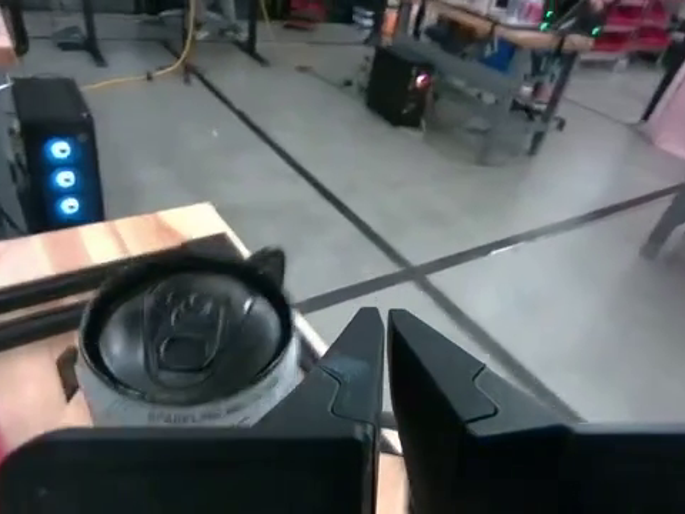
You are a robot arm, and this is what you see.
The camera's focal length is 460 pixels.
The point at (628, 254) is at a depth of 242 centimeters.
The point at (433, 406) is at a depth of 7 centimeters.
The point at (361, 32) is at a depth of 554 centimeters.
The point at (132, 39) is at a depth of 431 centimeters.
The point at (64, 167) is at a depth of 171 centimeters.
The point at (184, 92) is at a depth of 346 centimeters.
